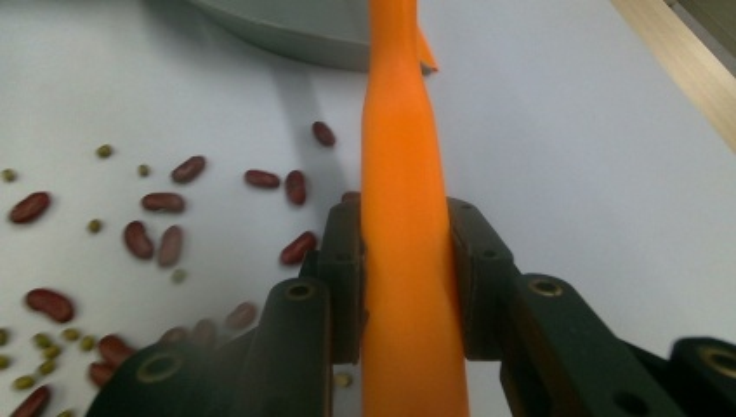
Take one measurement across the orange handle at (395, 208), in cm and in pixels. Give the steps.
True span ≈ 2.1 cm
Endpoints: (362, 210), (447, 207)
Span in the image = √((447 − 362)² + (210 − 207)²) = 85 px
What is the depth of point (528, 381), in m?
0.06
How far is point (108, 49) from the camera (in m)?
0.19
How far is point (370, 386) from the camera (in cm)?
7.6
